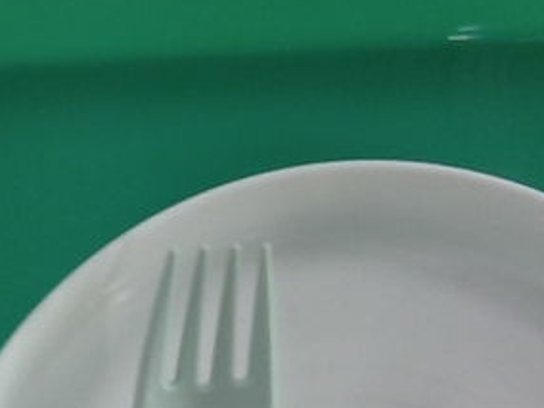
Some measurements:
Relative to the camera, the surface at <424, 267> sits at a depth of 20.1 cm.
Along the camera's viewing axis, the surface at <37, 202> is 19.5 cm out.
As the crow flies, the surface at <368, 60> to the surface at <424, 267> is 4.9 cm.
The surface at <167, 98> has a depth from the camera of 20.1 cm.
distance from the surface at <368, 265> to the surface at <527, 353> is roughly 4.1 cm
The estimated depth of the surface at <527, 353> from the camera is 20.5 cm.
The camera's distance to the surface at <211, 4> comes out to 18.7 cm.
